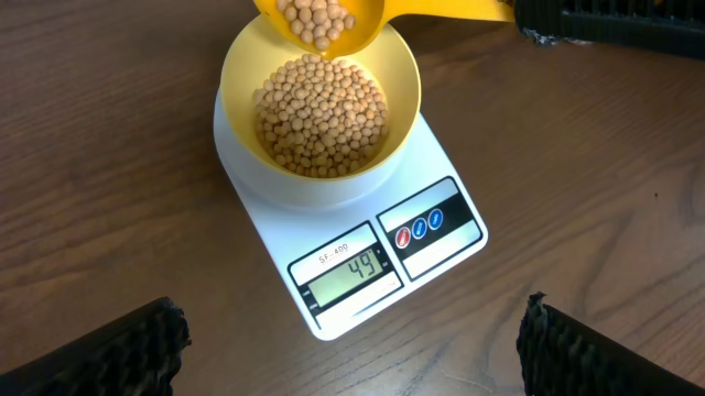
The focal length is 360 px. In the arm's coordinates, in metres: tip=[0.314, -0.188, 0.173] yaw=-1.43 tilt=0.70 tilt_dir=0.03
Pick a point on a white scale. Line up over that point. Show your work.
White scale: at (364, 253)
Going straight down, the gripper lands at: (330, 300)
Offset right in the image ≈ 0.023 m
Offset up in the image ≈ 0.033 m
Image right, in the arm's axes = (cos(yaw), sin(yaw)) = (cos(-1.43), sin(-1.43)) = (0.140, -0.990)
Image up, in the arm's axes = (-sin(yaw), cos(yaw)) = (0.990, 0.140)
Move = offset right × image right + offset up × image up = 0.023 × (0.140, -0.990) + 0.033 × (0.990, 0.140) = (0.036, -0.018) m
Target = tip + move = (0.314, -0.188) + (0.036, -0.018) = (0.350, -0.206) m
Length of the move = √(0.036² + (-0.018)²) = 0.040 m
Already lined up (within 0.02 m)? 0.040 ≥ 0.02, so no
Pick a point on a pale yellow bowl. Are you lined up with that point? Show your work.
Pale yellow bowl: at (320, 110)
Going straight down, the gripper lands at: (330, 300)
Offset right in the image ≈ -0.012 m
Offset up in the image ≈ 0.122 m
Image right, in the arm's axes = (cos(yaw), sin(yaw)) = (cos(-1.43), sin(-1.43)) = (0.140, -0.990)
Image up, in the arm's axes = (-sin(yaw), cos(yaw)) = (0.990, 0.140)
Move = offset right × image right + offset up × image up = -0.012 × (0.140, -0.990) + 0.122 × (0.990, 0.140) = (0.119, 0.029) m
Target = tip + move = (0.314, -0.188) + (0.119, 0.029) = (0.433, -0.159) m
Length of the move = √(0.119² + 0.029²) = 0.122 m
Lined up (within 0.02 m)? 0.122 ≥ 0.02, so no
